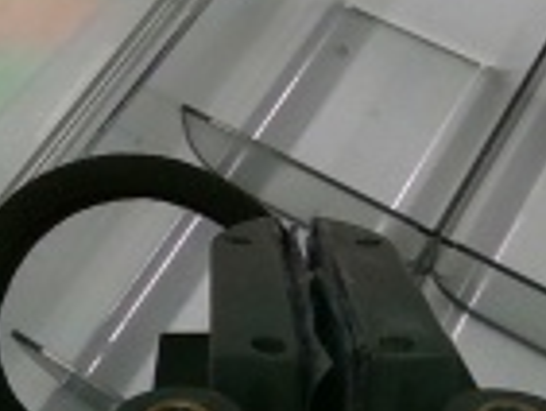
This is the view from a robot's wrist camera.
Find the distance between point x=485, y=339 and the camera. (in cm)
about 17.9 cm

Identify whichever of point x=245, y=381 and point x=17, y=48 lies farther from the camera.
point x=17, y=48

Say the depth of point x=195, y=106. (in cm)
about 18.9 cm

Tell me how far into the scene point x=416, y=137 sits, measured from the camera. (in cm)
about 20.3 cm

I want to know how far point x=137, y=265 is from the camera. (in cm)
about 18.7 cm

What's the range from the camera to point x=509, y=17, in cm?
about 19.6 cm

